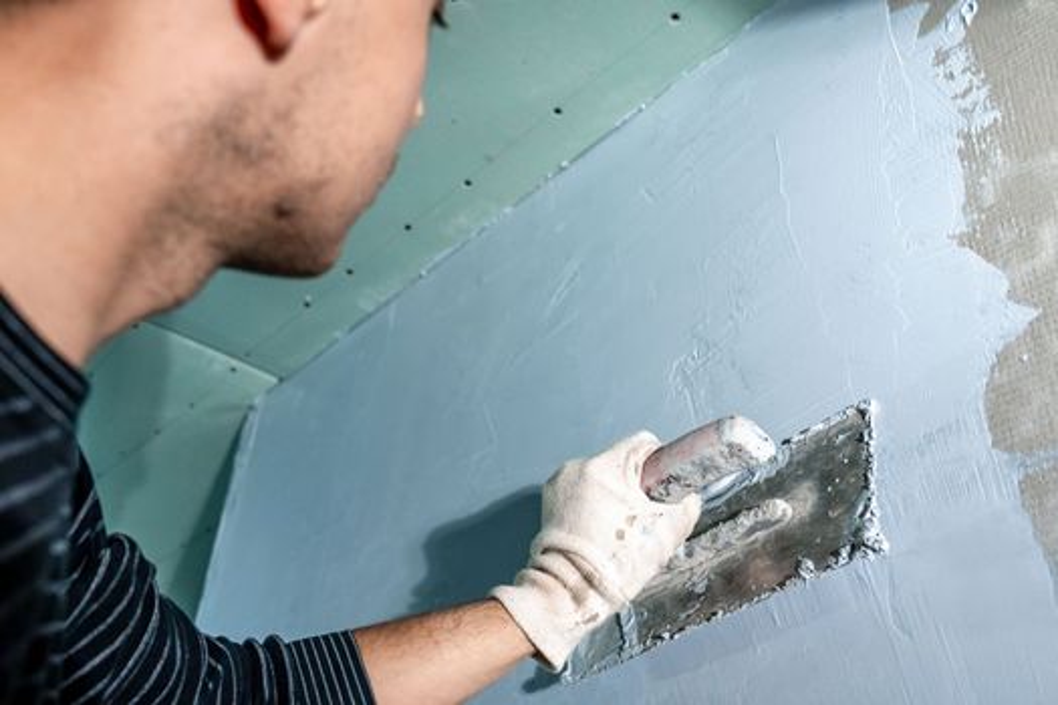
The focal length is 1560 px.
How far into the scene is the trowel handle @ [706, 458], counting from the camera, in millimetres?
1032 millimetres.
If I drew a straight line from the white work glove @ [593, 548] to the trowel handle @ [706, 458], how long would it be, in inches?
~4.5 inches
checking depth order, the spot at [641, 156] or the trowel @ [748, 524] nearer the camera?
The trowel @ [748, 524] is nearer the lens.
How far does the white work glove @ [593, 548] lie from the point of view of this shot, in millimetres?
About 1091 millimetres from the camera.
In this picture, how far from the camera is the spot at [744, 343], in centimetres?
The depth is 115.4 centimetres.
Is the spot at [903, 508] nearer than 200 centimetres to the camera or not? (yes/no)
Yes.
